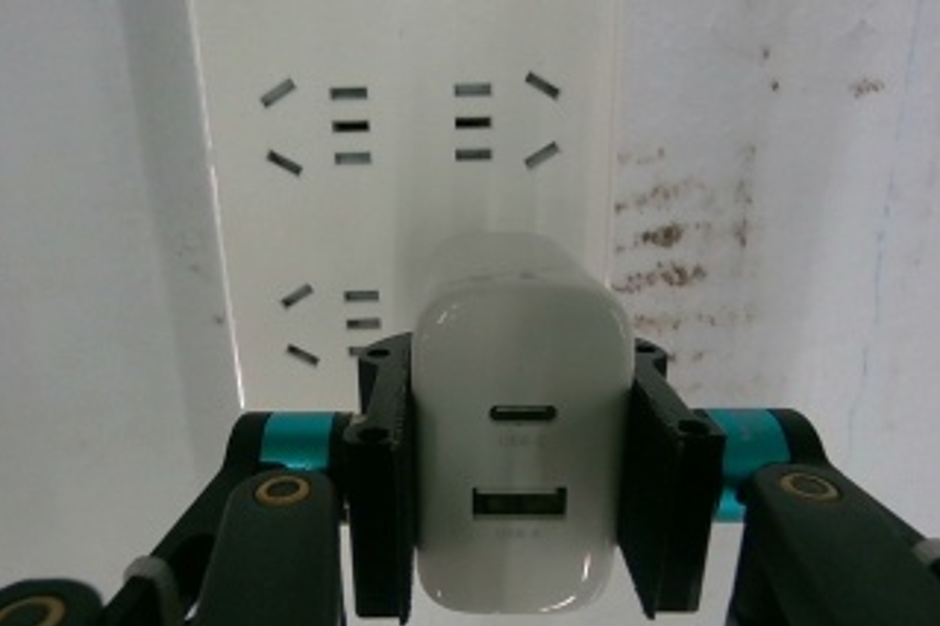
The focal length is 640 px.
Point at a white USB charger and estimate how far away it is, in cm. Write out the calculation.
Location: (524, 471)
Edge pixels: (418, 423), (624, 423)
Size in the image = 624 - 418 = 206 px
Real size ≈ 2.9 cm
Distance from the camera = focal length × real size / size in the image = 640 × 2.9 / 206 = 9.0 cm
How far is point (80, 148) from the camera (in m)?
0.159
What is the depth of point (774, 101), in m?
0.159
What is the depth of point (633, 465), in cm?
9.1
